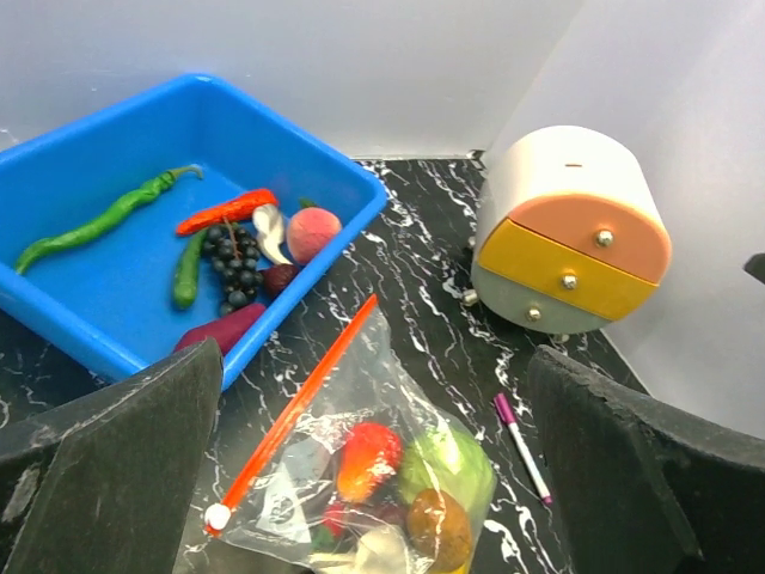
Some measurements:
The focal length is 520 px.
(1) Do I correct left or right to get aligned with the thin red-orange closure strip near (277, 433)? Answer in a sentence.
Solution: With the gripper as reference, the thin red-orange closure strip near (277, 433) sits to the left.
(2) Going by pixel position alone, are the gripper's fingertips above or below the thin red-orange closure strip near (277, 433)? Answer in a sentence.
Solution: In the photo, the gripper's fingertips are above the thin red-orange closure strip near (277, 433).
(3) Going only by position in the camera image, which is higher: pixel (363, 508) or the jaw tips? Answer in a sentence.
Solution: In the camera image, the jaw tips appear higher than pixel (363, 508).
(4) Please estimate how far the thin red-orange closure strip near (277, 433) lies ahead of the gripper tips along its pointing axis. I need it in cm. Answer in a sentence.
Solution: The forward distance from the fingertips along the gripper's axis to the thin red-orange closure strip near (277, 433) is 9.4 cm.
